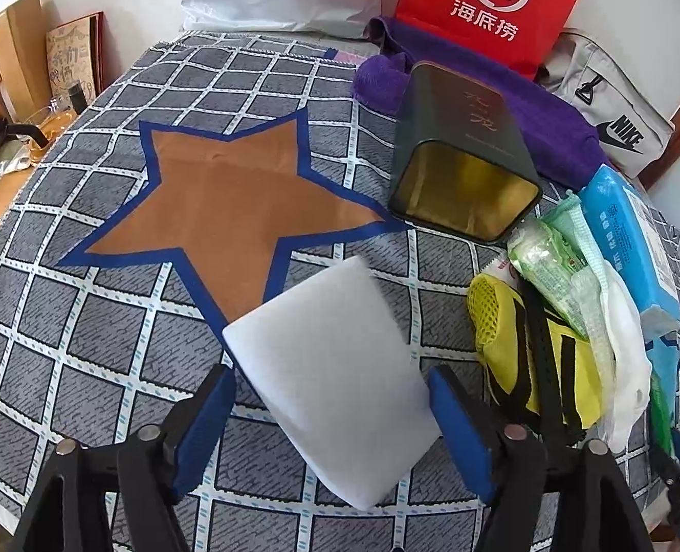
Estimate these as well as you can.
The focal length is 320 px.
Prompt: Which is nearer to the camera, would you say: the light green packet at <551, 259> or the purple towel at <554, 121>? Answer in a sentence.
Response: Of the light green packet at <551, 259> and the purple towel at <554, 121>, nearest the camera position is the light green packet.

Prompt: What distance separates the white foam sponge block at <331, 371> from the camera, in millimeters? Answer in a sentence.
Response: The white foam sponge block at <331, 371> appears at a camera distance of 105mm.

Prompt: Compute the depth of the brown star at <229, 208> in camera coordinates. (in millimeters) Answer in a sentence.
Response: The z-distance from the camera to the brown star at <229, 208> is 163mm.

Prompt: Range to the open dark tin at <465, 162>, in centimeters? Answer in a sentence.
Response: Along the camera's viewing axis, the open dark tin at <465, 162> is 14.3cm out.

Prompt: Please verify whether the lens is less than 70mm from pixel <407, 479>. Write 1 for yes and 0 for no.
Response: 0

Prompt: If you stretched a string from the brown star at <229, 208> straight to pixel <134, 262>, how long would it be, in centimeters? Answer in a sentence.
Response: Pixel <134, 262> lies at a distance from the brown star at <229, 208> of about 6.0cm.

